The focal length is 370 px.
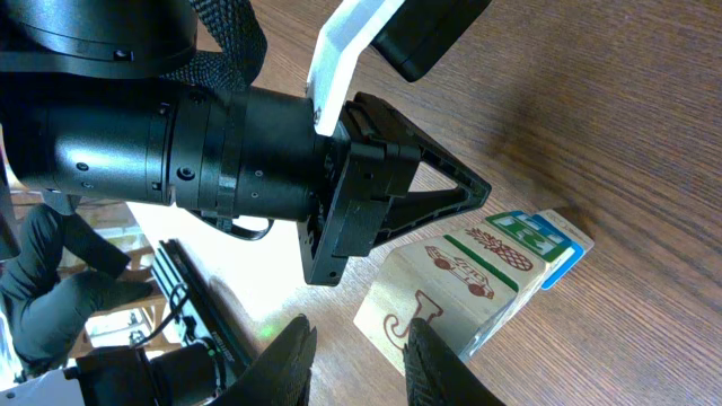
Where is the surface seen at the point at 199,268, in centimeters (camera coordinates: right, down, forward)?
(-20.9, 8.8, 48.1)

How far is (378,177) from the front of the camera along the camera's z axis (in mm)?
129

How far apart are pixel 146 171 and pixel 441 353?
0.12 metres

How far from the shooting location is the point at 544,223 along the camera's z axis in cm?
18.6

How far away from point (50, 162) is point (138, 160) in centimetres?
2.8

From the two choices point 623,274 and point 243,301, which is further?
point 243,301

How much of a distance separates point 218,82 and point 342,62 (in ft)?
0.16

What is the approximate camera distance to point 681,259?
17.6 centimetres

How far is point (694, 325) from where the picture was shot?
174 millimetres

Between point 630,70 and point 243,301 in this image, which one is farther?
point 243,301

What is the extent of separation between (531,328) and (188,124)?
21.7cm

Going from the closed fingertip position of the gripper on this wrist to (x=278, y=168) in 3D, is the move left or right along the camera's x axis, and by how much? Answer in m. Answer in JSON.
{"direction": "left", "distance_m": 0.031}

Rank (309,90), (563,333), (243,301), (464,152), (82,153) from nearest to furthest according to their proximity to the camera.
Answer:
(82,153), (309,90), (563,333), (464,152), (243,301)

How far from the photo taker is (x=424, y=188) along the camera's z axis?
0.864ft

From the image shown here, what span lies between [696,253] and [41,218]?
1924mm

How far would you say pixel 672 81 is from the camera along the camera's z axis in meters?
0.17

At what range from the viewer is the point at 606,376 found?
19.8cm

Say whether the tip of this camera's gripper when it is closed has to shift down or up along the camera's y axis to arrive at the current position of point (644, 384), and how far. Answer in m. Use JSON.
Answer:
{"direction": "down", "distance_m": 0.059}

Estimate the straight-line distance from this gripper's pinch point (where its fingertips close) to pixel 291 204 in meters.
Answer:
0.07

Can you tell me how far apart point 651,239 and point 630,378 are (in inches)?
2.94

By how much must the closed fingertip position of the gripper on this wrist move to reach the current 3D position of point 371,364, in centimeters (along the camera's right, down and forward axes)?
(1.2, 10.0, 20.8)

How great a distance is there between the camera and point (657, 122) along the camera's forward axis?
179 mm

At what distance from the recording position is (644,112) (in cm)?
18.2

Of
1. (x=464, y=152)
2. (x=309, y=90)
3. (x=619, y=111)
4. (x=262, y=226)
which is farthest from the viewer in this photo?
(x=262, y=226)

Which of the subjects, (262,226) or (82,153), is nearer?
(82,153)

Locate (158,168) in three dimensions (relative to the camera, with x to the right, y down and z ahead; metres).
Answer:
(-0.072, -0.012, 0.132)

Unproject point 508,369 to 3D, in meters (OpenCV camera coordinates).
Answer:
(0.096, 0.107, 0.232)
